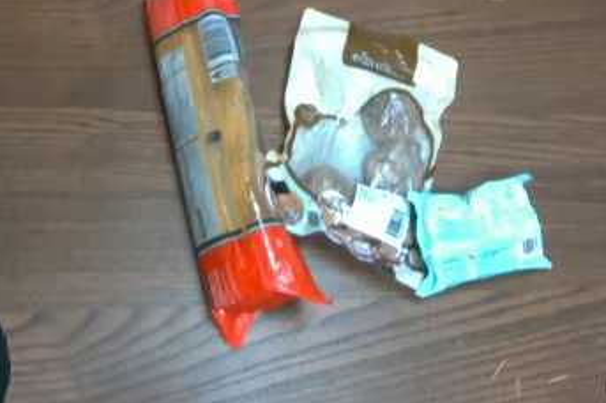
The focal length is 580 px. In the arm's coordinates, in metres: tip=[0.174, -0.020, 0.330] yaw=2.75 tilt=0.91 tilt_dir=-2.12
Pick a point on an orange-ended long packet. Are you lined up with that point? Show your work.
Orange-ended long packet: at (251, 262)
Where the gripper would land if lowered vertically: (199, 394)
Offset right in the image ≈ 0.027 m
Offset up in the image ≈ 0.081 m
Image right, in the arm's axes = (cos(yaw), sin(yaw)) = (cos(2.75), sin(2.75)) = (-0.924, 0.382)
Image up, in the arm's axes = (-sin(yaw), cos(yaw)) = (-0.382, -0.924)
Move = offset right × image right + offset up × image up = 0.027 × (-0.924, 0.382) + 0.081 × (-0.382, -0.924) = (-0.056, -0.065) m
Target = tip + move = (0.174, -0.020) + (-0.056, -0.065) = (0.118, -0.085) m
Distance to move = √((-0.056)² + (-0.065)²) = 0.086 m
Lined up (within 0.02 m)? 0.086 ≥ 0.02, so no
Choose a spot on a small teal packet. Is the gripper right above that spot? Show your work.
Small teal packet: at (479, 235)
Where the gripper would land if lowered vertically: (199, 394)
Offset right in the image ≈ 0.210 m
Offset up in the image ≈ 0.117 m
Image right, in the arm's axes = (cos(yaw), sin(yaw)) = (cos(2.75), sin(2.75)) = (-0.924, 0.382)
Image up, in the arm's axes = (-sin(yaw), cos(yaw)) = (-0.382, -0.924)
Move = offset right × image right + offset up × image up = 0.210 × (-0.924, 0.382) + 0.117 × (-0.382, -0.924) = (-0.239, -0.028) m
Target = tip + move = (0.174, -0.020) + (-0.239, -0.028) = (-0.065, -0.048) m
Distance to move = √((-0.239)² + (-0.028)²) = 0.241 m
Lined up (within 0.02 m)? 0.241 ≥ 0.02, so no
